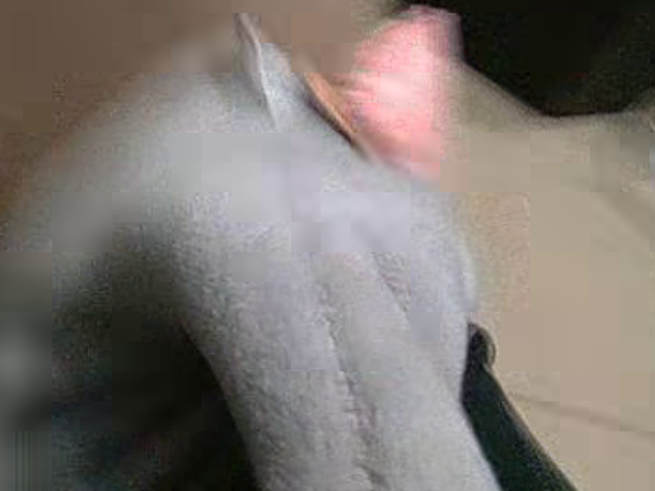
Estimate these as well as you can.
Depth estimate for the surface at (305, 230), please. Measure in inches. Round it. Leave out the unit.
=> 3
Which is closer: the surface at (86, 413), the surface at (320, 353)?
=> surface at (320, 353)
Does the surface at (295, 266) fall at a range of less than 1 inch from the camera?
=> No.
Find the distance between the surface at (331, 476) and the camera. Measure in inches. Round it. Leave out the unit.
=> 2
